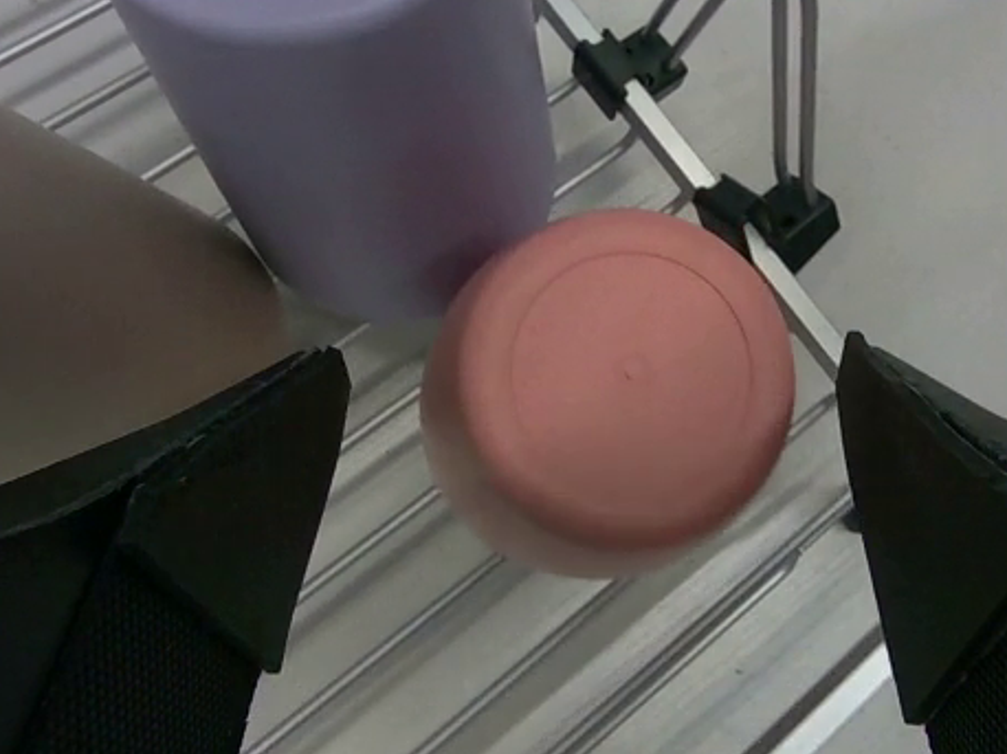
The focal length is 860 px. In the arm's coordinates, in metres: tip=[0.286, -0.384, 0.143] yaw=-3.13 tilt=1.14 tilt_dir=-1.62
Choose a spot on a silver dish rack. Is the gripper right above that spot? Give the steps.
Silver dish rack: pixel (449, 667)
Spot straight below the gripper: (584, 414)
Error right in the picture: about -0.028 m
Error up in the picture: about -0.059 m
Picture right, in the arm's axes = (cos(yaw), sin(yaw)) = (cos(-3.13), sin(-3.13)) = (-1.000, -0.012)
Picture up, in the arm's axes = (-sin(yaw), cos(yaw)) = (0.012, -1.000)
Move = error right * picture right + error up * picture up = -0.028 * (-1.000, -0.012) + (-0.059) * (0.012, -1.000) = (0.027, 0.059) m
Target = tip + move = (0.286, -0.384) + (0.027, 0.059) = (0.313, -0.325) m
Distance to move = sqrt(0.027^2 + 0.059^2) = 0.065 m
Lined up (within 0.02 m)? 0.065 >= 0.02, so no
